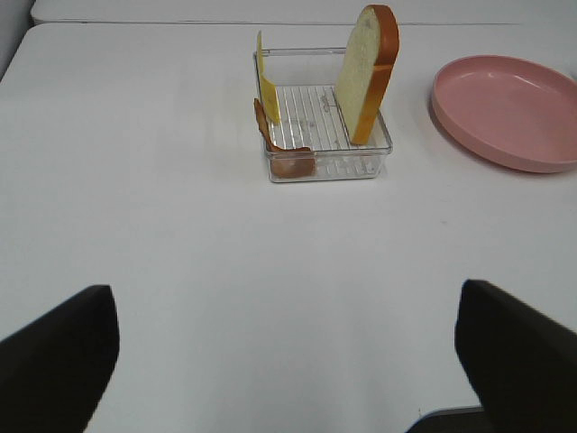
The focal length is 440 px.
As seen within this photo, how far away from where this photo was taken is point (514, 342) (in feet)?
0.313

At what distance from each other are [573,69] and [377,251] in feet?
1.553

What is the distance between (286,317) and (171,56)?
41.8cm

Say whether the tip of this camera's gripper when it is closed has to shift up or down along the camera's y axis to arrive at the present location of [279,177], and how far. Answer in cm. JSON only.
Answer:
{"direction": "up", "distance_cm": 5.3}

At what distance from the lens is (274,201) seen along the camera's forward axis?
46.5 cm

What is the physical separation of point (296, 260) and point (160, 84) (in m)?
0.315

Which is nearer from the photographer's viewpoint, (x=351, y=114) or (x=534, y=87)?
(x=351, y=114)

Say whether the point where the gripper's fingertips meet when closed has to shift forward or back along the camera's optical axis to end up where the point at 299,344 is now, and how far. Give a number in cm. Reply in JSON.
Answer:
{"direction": "forward", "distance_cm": 24.6}

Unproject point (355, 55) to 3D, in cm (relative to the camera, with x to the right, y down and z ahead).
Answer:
(7.8, -16.0, 50.7)

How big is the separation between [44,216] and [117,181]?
0.075 metres

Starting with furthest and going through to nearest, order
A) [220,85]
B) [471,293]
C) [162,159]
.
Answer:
[220,85], [162,159], [471,293]

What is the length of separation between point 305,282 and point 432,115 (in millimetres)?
303

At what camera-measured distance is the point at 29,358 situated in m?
0.082

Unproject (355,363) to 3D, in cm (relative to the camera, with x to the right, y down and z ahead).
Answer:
(5.5, 13.3, 35.9)

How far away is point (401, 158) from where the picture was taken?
20.47 inches

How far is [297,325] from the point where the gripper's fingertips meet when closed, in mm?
268

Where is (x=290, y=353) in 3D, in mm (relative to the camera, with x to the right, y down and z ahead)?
(3, 126, 361)

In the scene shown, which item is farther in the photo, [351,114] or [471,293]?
[351,114]

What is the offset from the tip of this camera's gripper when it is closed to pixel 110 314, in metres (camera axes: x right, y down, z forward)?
(-0.046, -0.001, -0.005)

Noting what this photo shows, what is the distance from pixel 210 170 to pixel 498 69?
424 millimetres

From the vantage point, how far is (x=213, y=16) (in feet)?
2.295

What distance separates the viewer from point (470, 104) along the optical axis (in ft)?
1.921

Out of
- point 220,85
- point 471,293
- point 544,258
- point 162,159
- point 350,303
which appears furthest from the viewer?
point 220,85

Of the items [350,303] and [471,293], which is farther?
[350,303]

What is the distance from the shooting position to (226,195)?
18.39 inches

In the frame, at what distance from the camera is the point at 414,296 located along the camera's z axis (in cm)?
40.2

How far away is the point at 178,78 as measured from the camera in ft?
1.940
